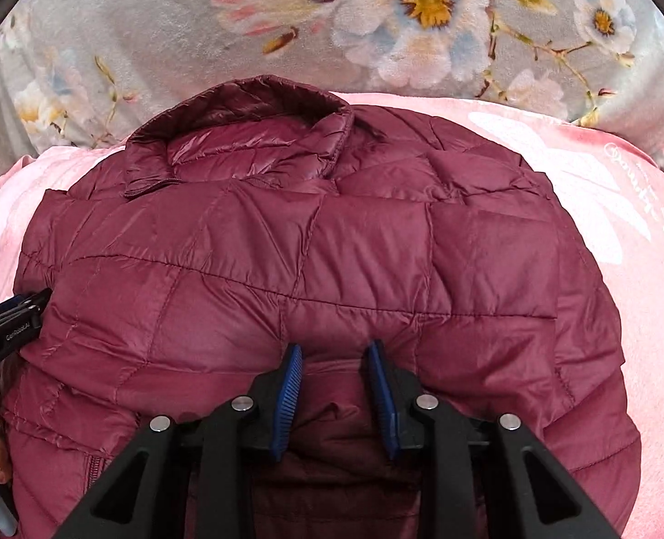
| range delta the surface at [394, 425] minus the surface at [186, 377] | -35 mm |
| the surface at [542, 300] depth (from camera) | 96 mm |
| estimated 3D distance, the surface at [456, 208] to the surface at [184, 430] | 138 mm |
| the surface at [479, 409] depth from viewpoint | 84 mm |
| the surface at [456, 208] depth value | 121 mm |
